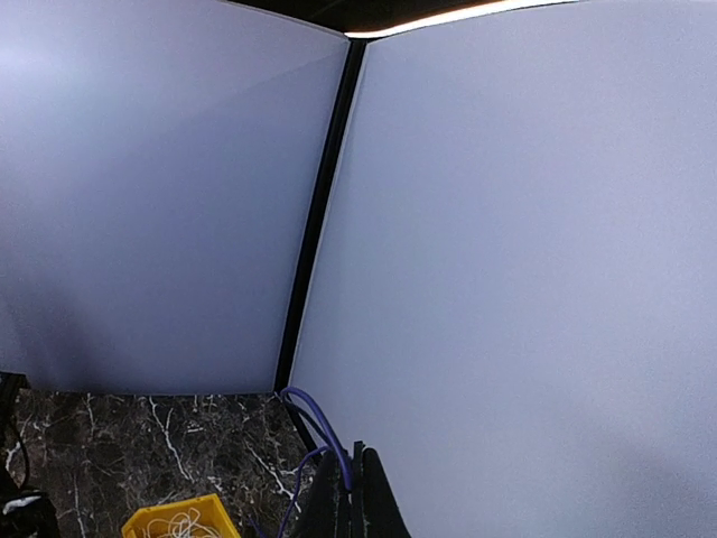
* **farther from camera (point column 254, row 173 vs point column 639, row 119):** point column 254, row 173
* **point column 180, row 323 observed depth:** 0.878 m
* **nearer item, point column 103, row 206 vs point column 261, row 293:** point column 103, row 206
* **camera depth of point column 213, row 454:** 0.730 m
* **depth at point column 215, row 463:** 0.708 m
